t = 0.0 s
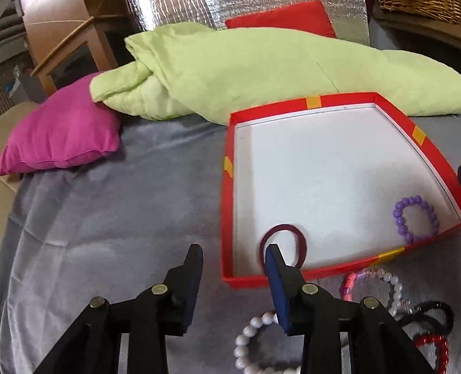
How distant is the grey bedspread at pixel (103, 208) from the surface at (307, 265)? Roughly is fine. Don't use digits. Thirty-one centimetres.
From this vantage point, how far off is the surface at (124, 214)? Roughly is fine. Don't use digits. Twenty-seven centimetres.
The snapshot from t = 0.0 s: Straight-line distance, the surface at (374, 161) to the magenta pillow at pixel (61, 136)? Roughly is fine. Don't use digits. Fifty-six centimetres.
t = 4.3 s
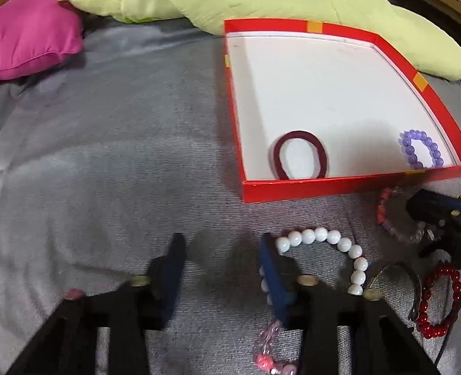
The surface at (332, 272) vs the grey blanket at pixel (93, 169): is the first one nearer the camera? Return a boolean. True
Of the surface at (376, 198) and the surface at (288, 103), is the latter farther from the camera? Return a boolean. True
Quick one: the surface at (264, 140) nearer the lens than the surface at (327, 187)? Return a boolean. False
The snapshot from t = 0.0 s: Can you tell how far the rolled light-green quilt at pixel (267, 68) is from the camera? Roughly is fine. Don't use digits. Twenty-nine centimetres.
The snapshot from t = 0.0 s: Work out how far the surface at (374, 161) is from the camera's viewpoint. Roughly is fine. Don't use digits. Twenty-one centimetres.
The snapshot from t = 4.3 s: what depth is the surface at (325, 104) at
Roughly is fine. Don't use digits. Twenty centimetres.
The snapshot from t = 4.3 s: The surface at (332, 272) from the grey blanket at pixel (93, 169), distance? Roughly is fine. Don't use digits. Twenty centimetres.
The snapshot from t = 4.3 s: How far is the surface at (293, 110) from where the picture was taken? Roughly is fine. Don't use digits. Nineteen centimetres.
